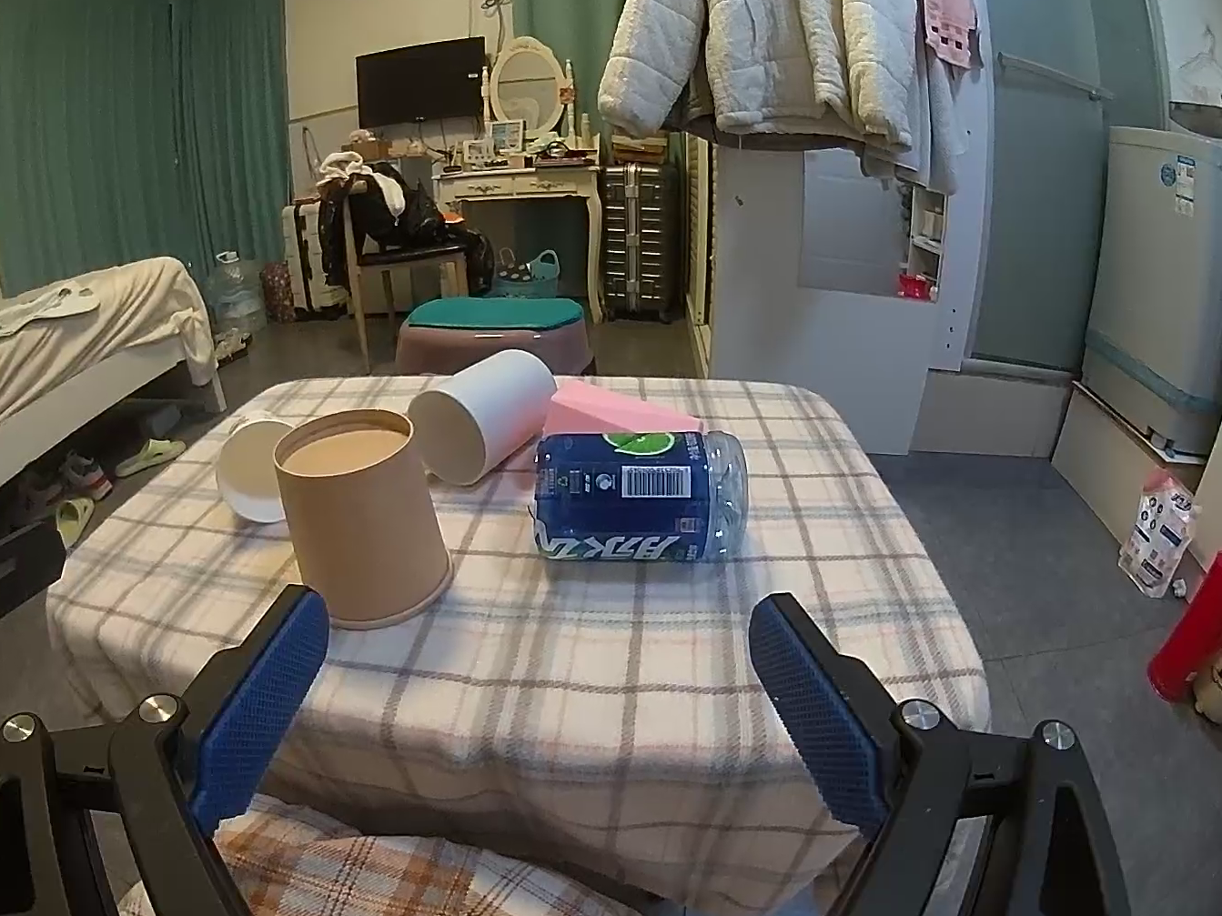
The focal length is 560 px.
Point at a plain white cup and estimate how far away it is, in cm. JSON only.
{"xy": [473, 419], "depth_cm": 35.2}
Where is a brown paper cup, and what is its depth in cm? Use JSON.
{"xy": [351, 472], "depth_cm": 23.5}
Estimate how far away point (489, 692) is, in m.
0.229
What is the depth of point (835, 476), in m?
0.365
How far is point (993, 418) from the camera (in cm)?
125.0
